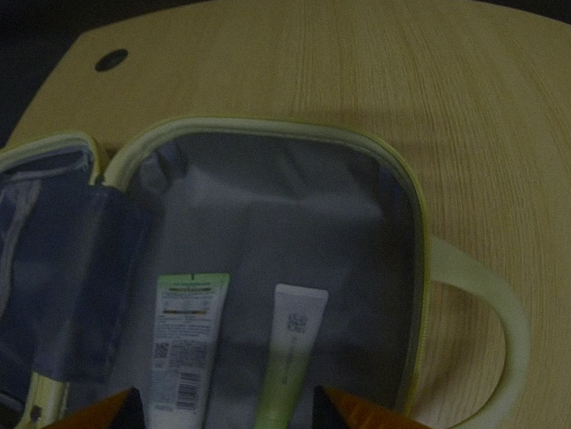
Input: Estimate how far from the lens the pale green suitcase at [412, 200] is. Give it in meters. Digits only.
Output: 0.195
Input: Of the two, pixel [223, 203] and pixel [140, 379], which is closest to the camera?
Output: pixel [140, 379]
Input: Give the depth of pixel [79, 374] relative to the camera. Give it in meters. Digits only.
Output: 0.177
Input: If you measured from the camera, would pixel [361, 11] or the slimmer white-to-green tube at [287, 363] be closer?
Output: slimmer white-to-green tube at [287, 363]
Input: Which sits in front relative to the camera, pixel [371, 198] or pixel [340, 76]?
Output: pixel [371, 198]
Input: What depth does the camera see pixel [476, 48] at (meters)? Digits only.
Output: 0.336
